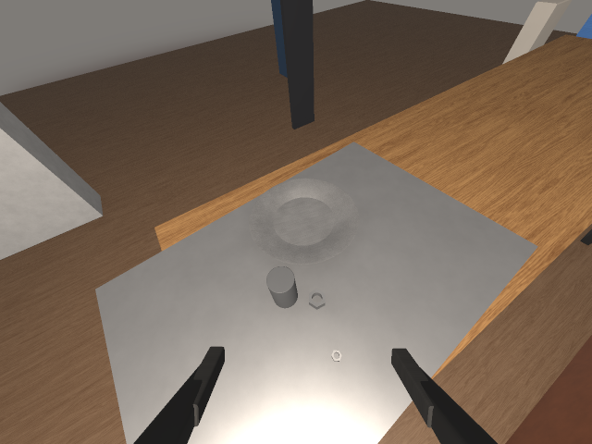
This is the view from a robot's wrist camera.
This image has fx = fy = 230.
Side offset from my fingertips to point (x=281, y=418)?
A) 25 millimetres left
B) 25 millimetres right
A

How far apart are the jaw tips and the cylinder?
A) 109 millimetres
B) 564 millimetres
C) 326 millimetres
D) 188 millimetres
D

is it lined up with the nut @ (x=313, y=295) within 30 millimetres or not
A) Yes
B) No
B

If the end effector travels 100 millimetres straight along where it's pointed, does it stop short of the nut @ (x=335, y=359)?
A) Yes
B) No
A

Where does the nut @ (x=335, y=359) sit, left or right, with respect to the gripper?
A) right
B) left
A

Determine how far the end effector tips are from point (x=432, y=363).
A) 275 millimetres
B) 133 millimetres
A

